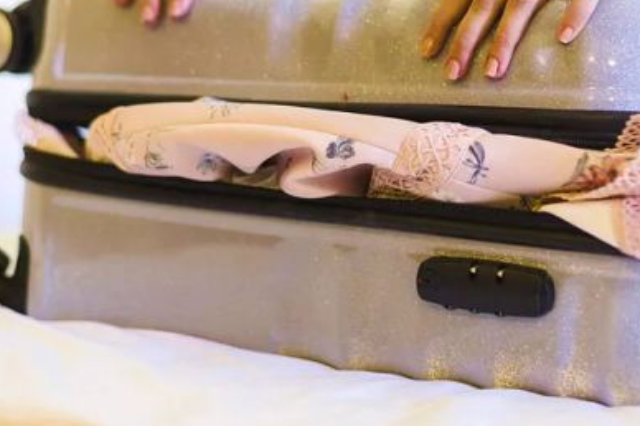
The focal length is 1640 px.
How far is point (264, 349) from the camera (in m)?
1.095
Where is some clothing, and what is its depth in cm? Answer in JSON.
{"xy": [475, 164], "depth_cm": 98.6}
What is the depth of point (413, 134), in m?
0.995
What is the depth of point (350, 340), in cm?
105.5
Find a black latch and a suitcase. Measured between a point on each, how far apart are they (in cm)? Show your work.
Black latch: pixel (485, 286), depth ~ 99.1 cm
Suitcase: pixel (398, 246), depth ~ 103.0 cm
Gap in the image plane ~ 5.6 cm
Depth gap = 103.0 - 99.1 = 3.9 cm
Straight-line distance = sqrt(gap in the image plane**2 + depth gap**2) = sqrt(5.6**2 + 3.9**2) = 6.8 cm
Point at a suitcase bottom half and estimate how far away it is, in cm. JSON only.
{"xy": [421, 294], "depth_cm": 101.8}
